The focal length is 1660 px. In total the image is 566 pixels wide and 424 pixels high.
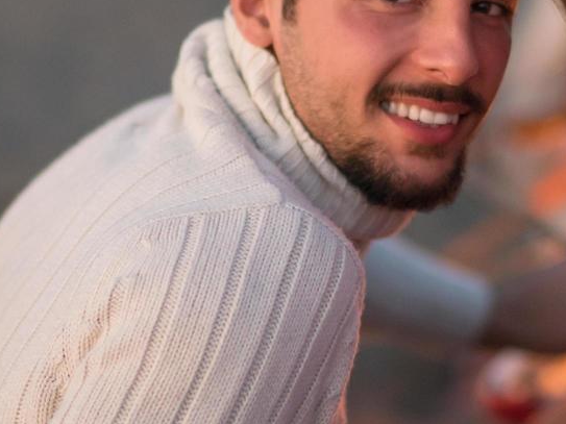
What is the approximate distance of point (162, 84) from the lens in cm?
633

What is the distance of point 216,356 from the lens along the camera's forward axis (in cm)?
156

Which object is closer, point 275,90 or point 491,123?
point 275,90

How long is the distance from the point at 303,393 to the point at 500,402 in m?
1.20

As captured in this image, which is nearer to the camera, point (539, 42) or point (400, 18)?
point (400, 18)

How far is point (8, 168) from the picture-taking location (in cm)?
582

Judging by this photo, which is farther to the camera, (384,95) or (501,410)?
(501,410)

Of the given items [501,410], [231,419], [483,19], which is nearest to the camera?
[231,419]

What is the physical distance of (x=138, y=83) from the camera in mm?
6368

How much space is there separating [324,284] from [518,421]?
4.15 ft

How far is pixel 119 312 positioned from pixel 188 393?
11 cm

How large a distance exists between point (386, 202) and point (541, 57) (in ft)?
7.41

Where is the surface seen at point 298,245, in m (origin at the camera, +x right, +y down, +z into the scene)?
(0.02, 0.03, 1.60)

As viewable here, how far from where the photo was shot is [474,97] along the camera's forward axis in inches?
71.5

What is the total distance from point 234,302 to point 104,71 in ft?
17.0

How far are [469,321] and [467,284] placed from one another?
0.05 meters

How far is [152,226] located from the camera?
1622 mm

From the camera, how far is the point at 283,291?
5.18 feet

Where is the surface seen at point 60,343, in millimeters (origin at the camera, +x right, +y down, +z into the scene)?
(-215, 127, 1623)

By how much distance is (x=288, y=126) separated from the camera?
1832mm

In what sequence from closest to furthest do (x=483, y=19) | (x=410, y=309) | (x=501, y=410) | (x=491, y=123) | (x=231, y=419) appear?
(x=231, y=419), (x=483, y=19), (x=410, y=309), (x=501, y=410), (x=491, y=123)

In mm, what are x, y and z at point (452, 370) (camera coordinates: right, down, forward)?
(310, 288, 3041)

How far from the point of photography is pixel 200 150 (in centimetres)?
174
